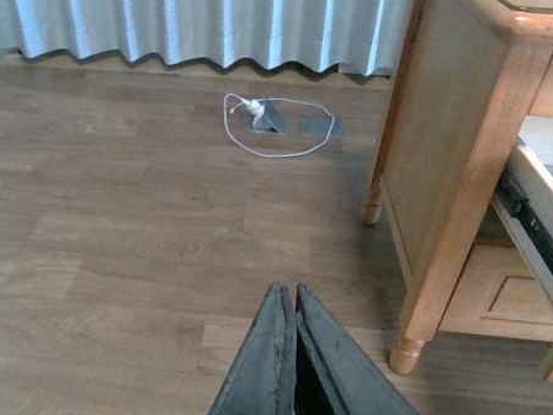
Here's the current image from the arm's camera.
How far from the camera would you say the spot at column 462, row 272 is? Measure in centimeters. No need to be exact. Number only.
Answer: 59
Does the spot at column 317, row 170 appear deeper in the image than the spot at column 211, row 356?
Answer: Yes
what depth is the spot at column 250, row 245 at
Measure in centimeters. No need to be exact. Number only.
Answer: 95
From this vantage point, how far off is the spot at column 357, row 211? Measure in centimeters. No need to be exact. Number only.
Answer: 107
